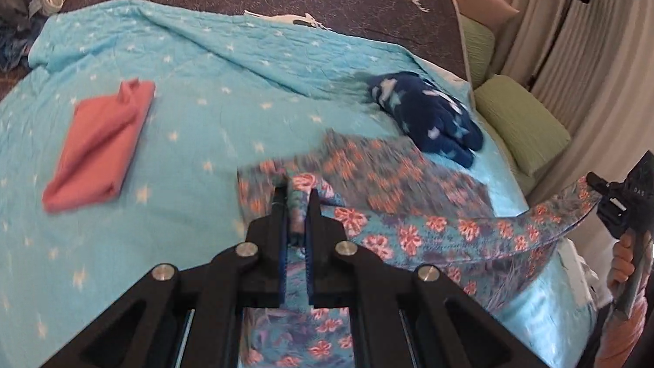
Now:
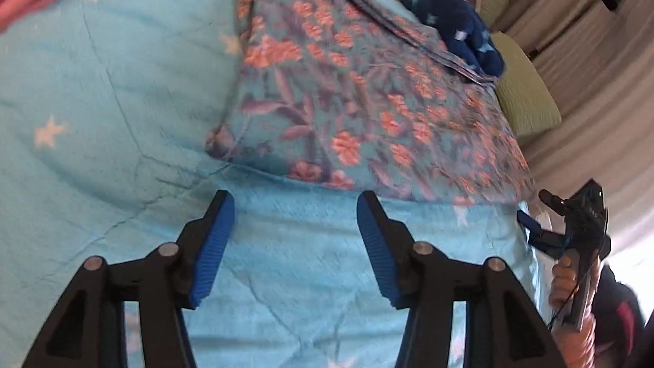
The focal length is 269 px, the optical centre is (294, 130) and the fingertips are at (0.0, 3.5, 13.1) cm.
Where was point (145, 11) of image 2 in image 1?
[181, 210]
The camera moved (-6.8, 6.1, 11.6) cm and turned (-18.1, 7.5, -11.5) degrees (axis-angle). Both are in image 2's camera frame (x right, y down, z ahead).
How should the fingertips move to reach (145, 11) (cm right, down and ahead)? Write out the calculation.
Same point in image 1: (181, 210)
Lens distortion: too large to triangulate
Estimated depth: about 16.4 cm
Right of the camera: about -11.1 cm
Down from the camera: about -8.9 cm
From the fingertips = (right, down, depth) - fingertips = (-11.1, -8.9, 16.4) - (0.0, 3.5, 13.1) = (-11.1, -12.4, 3.3) cm
Would the fingertips close on that exact spot? no
